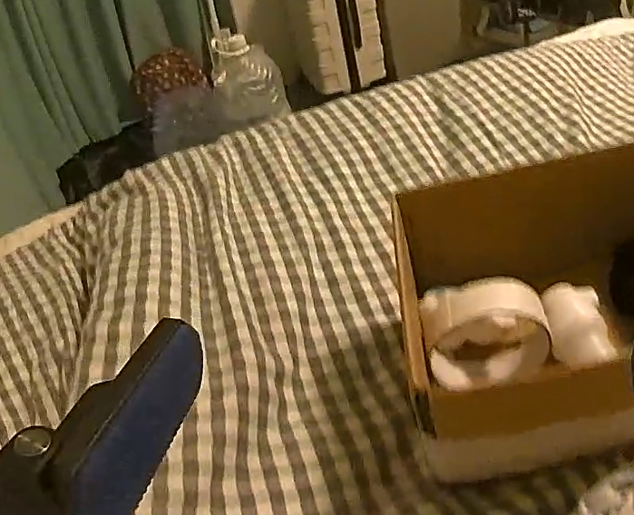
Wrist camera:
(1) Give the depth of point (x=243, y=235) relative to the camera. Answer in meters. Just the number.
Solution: 0.526
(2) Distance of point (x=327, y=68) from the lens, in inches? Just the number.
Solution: 81.2
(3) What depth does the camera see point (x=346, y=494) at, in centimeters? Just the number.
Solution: 32.7
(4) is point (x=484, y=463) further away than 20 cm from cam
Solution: Yes
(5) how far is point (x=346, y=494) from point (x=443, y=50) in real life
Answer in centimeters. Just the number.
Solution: 216.6
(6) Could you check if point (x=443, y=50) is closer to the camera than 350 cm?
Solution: Yes
